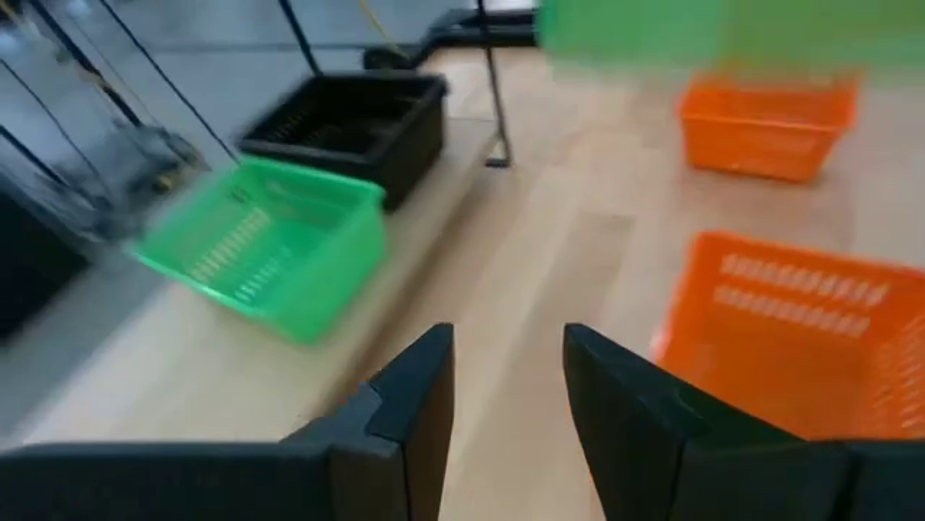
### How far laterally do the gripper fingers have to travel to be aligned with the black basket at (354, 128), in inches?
left by 4.7

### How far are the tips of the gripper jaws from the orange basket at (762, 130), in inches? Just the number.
13.1

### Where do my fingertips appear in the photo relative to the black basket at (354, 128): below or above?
below

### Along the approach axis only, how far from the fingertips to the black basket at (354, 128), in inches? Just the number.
14.9

